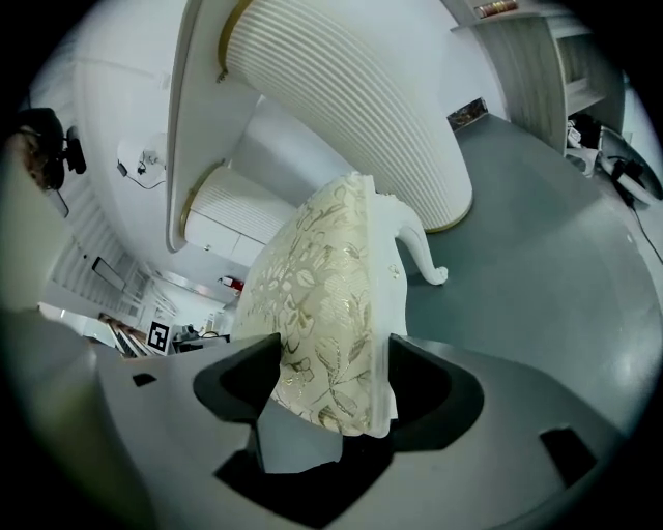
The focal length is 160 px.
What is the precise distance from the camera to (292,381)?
89 millimetres

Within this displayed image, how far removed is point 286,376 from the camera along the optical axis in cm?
9.1

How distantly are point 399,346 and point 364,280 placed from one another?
44 mm

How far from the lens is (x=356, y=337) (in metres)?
0.084

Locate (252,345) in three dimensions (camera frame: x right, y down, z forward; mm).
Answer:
(-40, 42, 68)

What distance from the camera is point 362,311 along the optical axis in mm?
90

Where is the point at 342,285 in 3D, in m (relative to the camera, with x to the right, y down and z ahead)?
(0.007, 0.015, 0.098)

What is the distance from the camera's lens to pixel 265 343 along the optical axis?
7.6 cm

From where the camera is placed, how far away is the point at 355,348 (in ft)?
0.271

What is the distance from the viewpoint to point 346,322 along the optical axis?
8.9 cm

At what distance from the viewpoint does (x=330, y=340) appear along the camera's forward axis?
0.089 metres

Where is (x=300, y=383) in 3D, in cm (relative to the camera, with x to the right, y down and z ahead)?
(-2.0, 8.1, 8.7)

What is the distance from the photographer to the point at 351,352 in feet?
0.271
